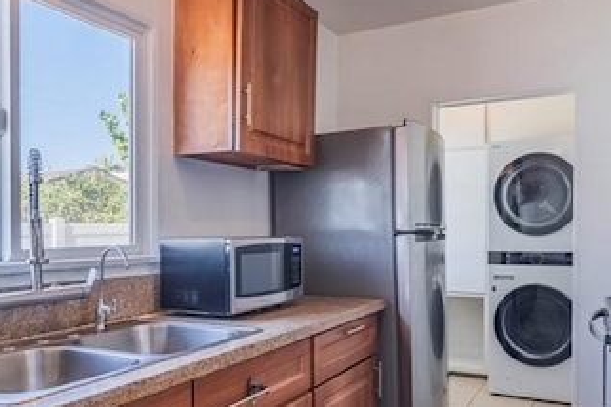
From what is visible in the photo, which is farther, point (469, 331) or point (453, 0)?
point (469, 331)

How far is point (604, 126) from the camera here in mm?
2795

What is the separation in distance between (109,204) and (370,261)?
1141 millimetres

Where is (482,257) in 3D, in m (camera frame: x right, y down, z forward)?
(1.38, 0.43, 4.09)

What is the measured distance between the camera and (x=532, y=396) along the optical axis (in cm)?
360

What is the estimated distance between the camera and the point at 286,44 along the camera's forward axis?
7.90 ft

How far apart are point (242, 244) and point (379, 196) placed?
75cm

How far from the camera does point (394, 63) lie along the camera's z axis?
11.4ft

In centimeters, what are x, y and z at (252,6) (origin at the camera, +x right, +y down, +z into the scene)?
(-20, -77, 218)

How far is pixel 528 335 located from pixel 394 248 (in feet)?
6.14

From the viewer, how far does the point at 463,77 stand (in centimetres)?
323

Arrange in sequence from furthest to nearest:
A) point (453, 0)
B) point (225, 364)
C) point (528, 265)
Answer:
point (528, 265) > point (453, 0) > point (225, 364)

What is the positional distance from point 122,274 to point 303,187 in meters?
1.05

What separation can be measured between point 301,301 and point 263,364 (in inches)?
33.1

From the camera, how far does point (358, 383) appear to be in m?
2.17

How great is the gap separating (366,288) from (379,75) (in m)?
1.64

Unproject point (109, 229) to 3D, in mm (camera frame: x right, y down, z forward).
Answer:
(-729, 103, 2031)

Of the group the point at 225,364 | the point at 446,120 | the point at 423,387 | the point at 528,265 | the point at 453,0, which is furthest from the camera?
the point at 446,120

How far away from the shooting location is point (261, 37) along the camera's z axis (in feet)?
7.35

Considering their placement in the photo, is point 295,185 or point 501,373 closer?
point 295,185

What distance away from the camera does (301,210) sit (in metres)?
2.71

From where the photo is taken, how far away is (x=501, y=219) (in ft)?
12.4

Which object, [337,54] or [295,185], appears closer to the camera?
[295,185]
